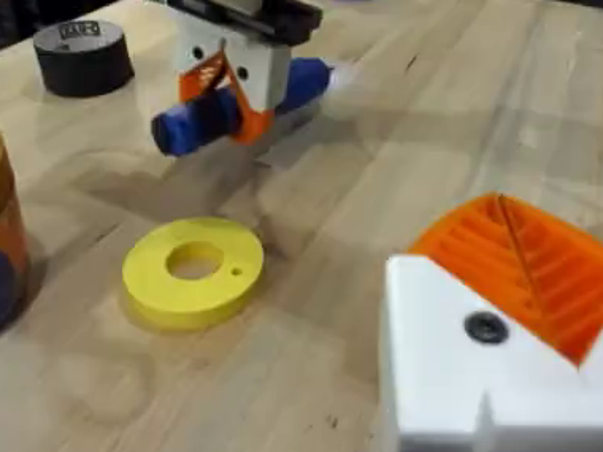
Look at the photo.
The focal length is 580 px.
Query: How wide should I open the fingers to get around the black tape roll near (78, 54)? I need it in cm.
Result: 8.1 cm
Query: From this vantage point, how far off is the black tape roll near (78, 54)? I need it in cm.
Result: 55.0 cm
